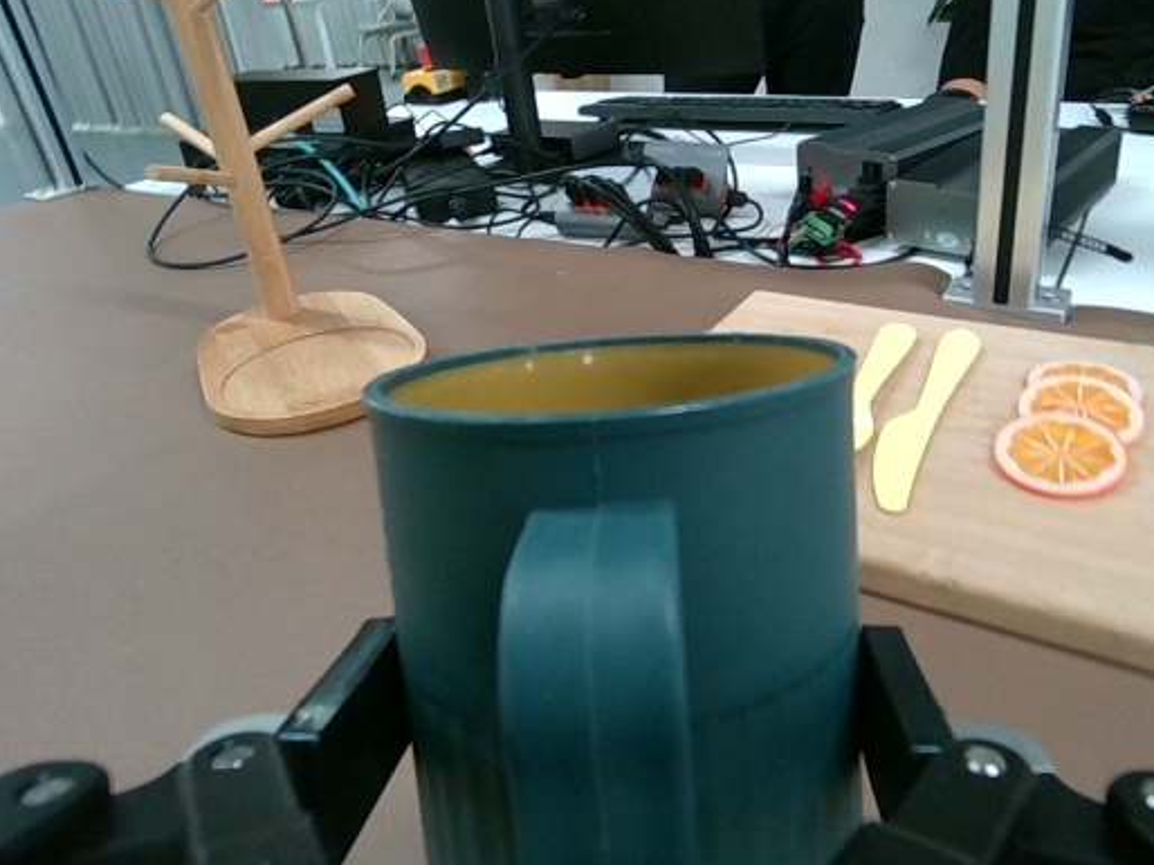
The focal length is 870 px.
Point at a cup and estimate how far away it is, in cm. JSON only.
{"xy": [620, 515], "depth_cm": 10.6}
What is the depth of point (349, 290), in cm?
71.3
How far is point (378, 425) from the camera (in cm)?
12.1
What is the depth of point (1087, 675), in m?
0.31
